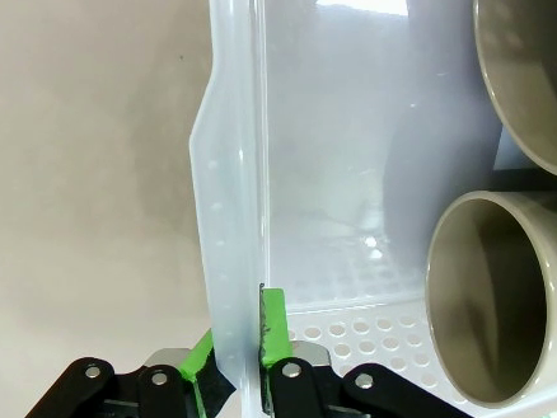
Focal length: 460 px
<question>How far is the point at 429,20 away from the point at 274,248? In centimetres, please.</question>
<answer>Roughly 11.5 cm</answer>
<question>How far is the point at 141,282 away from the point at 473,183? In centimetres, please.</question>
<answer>Roughly 16.0 cm</answer>
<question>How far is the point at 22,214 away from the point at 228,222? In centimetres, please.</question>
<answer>Roughly 13.4 cm</answer>
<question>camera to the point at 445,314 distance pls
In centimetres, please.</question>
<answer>Roughly 19.8 cm</answer>
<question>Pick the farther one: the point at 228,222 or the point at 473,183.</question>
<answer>The point at 473,183</answer>
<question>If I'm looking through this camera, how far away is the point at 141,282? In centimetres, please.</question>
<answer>Roughly 20.9 cm</answer>
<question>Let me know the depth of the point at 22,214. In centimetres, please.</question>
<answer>Roughly 18.2 cm</answer>
